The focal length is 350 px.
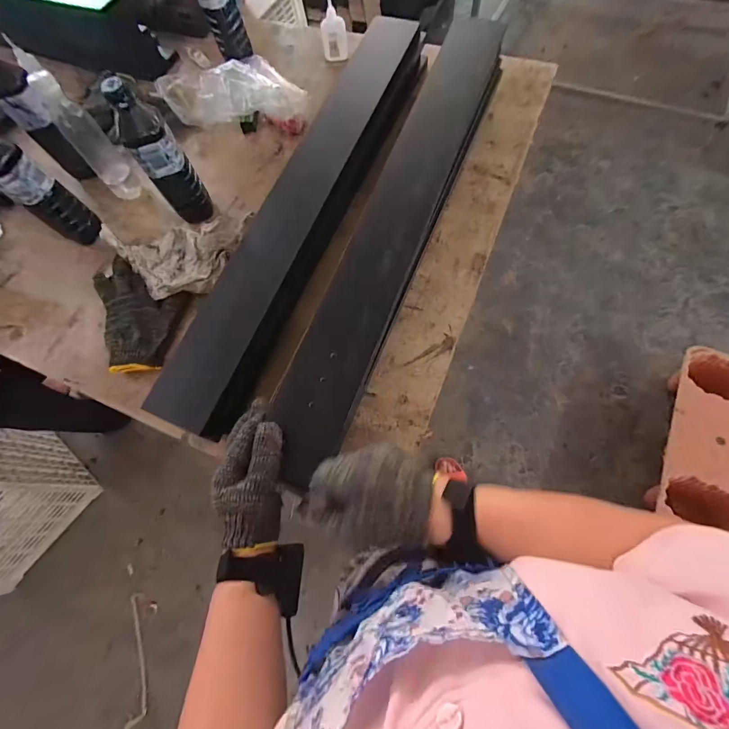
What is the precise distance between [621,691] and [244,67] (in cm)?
89.0

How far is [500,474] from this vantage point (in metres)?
1.114

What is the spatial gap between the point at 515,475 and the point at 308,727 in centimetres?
105.8

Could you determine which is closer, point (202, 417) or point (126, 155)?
point (202, 417)

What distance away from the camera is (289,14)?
118.3 cm

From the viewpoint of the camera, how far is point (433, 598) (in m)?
0.231

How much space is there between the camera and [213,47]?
74.7 cm

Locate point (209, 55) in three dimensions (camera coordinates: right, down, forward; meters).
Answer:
(-0.330, -0.661, 0.746)

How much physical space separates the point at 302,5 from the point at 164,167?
119.1 cm

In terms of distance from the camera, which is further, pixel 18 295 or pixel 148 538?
pixel 148 538

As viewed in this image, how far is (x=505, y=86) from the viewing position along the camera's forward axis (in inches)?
25.81

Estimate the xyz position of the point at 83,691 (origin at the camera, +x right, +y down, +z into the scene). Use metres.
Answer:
(-0.799, 0.931, 0.994)

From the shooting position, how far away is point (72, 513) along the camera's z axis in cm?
107.9

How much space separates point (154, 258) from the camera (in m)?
0.554

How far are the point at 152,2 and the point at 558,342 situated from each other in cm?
143.4

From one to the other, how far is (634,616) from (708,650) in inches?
1.43

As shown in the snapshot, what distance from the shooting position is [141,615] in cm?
99.3

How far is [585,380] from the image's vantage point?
120.6 cm

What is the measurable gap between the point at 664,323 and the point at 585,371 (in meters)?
0.338

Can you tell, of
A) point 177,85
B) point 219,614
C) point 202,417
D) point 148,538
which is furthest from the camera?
point 148,538

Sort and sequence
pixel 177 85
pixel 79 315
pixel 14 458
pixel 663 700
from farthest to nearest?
pixel 14 458, pixel 177 85, pixel 79 315, pixel 663 700

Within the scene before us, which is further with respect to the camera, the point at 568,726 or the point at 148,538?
the point at 148,538

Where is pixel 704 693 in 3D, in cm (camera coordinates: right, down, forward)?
(12.7, 12.3, 13.1)
